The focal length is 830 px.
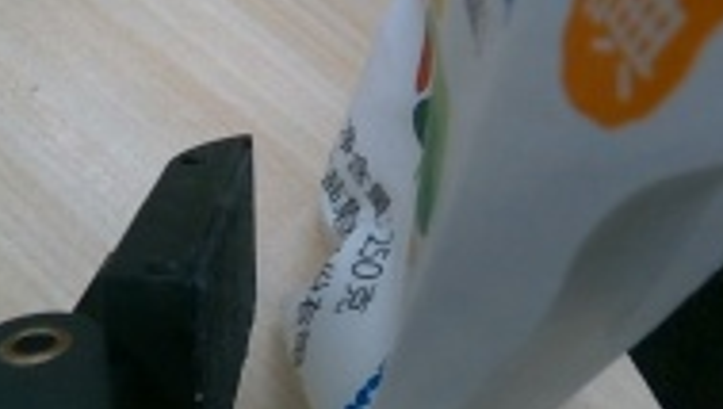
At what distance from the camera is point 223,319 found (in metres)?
0.079

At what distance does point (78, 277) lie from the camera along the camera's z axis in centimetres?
14.1

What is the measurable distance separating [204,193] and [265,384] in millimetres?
62

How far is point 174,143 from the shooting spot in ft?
0.523

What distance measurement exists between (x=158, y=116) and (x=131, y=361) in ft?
0.317

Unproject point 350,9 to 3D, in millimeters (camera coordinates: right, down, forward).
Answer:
(-3, -45, 189)

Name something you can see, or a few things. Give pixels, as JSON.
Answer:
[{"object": "blue-and-white pouch", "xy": [621, 51]}]

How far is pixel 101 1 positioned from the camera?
17.4 cm

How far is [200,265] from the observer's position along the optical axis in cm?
7.2

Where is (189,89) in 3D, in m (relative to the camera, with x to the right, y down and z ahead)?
(-0.035, -0.023, 0.167)

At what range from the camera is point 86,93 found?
6.32 inches

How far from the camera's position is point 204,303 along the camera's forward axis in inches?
2.83

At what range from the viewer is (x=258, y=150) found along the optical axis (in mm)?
163
